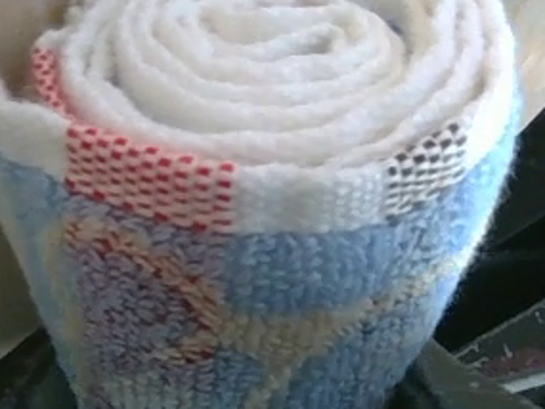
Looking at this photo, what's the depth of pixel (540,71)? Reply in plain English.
Somewhere near 0.353 m.

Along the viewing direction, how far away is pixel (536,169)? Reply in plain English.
0.165 m, roughly.

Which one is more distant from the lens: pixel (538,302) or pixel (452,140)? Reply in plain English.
The more distant is pixel (538,302).

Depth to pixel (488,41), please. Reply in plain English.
Somewhere near 0.091 m.

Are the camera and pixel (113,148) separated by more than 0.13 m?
no

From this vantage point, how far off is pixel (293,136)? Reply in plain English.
Maybe 0.079 m.

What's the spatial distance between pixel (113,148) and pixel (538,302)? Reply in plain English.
My estimate is 0.104 m.

